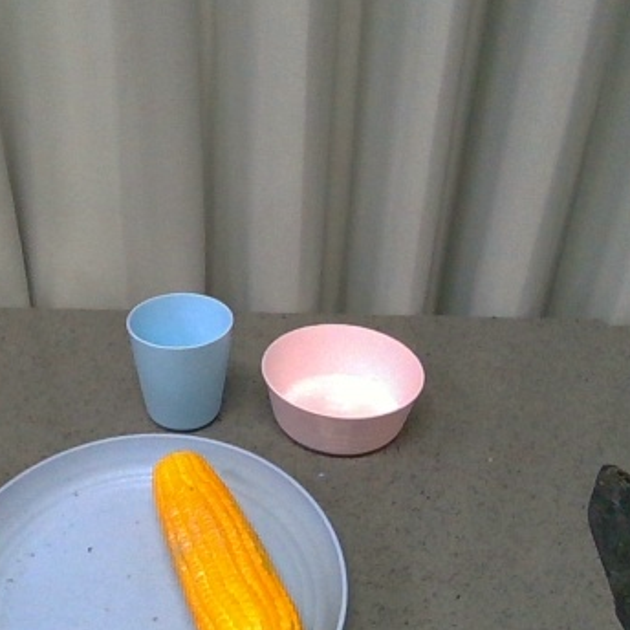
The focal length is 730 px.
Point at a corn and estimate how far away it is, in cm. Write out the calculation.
Pixel: (244, 612)
Edges: (182, 585), (267, 555)
Size in the image = √((267 - 182)² + (585 - 555)²) = 90 px
Actual size ≈ 4.7 cm
Distance = focal length × actual size / size in the image = 730 × 4.7 / 90 = 38.1 cm
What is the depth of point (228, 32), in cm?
59.1
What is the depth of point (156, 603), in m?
0.411
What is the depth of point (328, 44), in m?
0.590
